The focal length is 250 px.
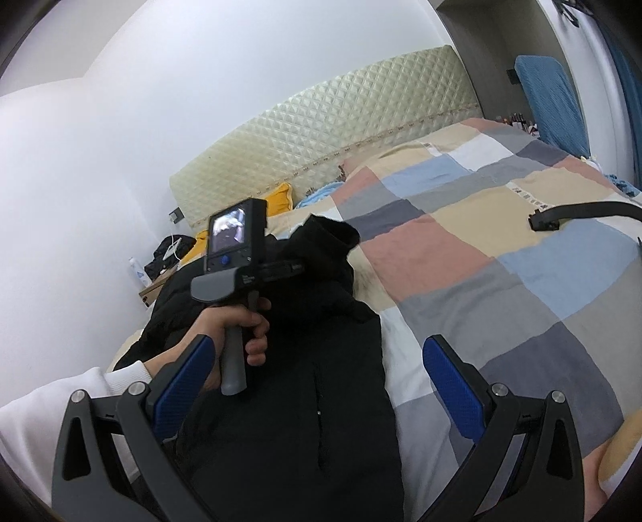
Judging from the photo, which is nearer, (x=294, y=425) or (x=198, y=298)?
(x=294, y=425)

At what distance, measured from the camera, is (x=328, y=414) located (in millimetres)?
208

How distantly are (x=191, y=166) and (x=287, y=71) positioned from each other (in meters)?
0.749

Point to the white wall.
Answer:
(100, 169)

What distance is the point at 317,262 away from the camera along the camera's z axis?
331 millimetres

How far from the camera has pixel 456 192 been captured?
1.807ft

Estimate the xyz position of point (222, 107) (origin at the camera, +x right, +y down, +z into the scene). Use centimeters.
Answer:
(-53.0, -88.1, 109.6)

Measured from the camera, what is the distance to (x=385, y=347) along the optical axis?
11.43 inches

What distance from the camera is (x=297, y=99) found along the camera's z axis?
0.991 metres

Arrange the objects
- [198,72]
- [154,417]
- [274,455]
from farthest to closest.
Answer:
[198,72] → [274,455] → [154,417]

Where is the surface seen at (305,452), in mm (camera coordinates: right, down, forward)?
(-10, 168, 175)

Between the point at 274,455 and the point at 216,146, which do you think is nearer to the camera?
the point at 274,455

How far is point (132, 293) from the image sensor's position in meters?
1.297

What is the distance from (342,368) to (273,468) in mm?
133

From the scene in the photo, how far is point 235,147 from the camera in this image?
113.3 centimetres

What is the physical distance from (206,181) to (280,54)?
81.8cm

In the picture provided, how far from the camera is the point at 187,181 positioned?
4.110 ft

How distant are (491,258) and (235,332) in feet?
1.264
